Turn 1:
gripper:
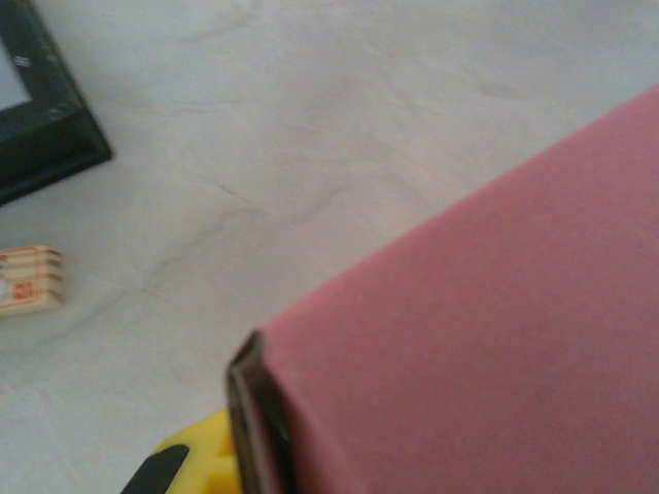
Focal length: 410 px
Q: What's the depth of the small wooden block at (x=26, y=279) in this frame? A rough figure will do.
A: 18 centimeters.
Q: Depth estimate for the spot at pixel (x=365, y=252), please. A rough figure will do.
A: 23 centimeters.
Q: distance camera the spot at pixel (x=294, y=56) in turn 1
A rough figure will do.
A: 26 centimeters.
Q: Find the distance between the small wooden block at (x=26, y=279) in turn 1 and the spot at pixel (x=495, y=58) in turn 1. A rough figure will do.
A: 31 centimeters.
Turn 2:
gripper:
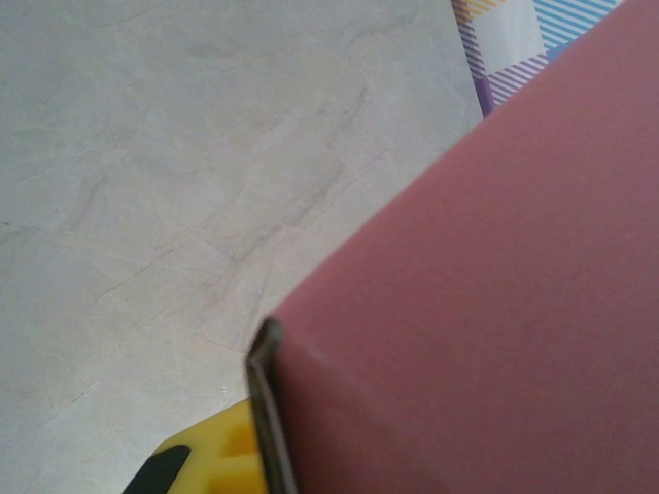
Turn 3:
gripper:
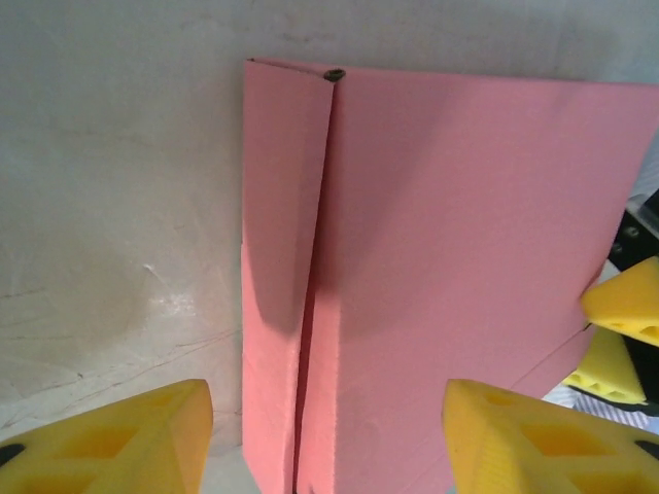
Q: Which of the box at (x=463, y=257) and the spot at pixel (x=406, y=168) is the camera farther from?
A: The box at (x=463, y=257).
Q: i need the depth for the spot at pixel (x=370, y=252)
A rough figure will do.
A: 9 centimeters.
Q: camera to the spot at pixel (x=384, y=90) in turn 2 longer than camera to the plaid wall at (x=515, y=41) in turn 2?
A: No.
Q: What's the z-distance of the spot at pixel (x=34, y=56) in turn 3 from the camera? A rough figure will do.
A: 7 centimeters.
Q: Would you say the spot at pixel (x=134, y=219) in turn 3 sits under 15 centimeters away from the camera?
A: Yes.
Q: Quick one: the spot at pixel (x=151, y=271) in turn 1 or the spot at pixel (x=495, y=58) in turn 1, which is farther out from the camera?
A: The spot at pixel (x=495, y=58) in turn 1.
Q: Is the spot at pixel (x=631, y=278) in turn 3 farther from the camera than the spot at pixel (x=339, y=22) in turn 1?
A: No.
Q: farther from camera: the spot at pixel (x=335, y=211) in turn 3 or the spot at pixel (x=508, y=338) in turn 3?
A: The spot at pixel (x=508, y=338) in turn 3.
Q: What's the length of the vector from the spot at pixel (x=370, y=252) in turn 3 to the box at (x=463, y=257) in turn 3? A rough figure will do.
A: 4 centimeters.
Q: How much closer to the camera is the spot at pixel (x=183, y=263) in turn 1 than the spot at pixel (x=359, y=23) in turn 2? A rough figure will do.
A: 22 centimeters.
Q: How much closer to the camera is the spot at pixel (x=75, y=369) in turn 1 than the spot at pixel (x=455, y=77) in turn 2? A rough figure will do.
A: 36 centimeters.
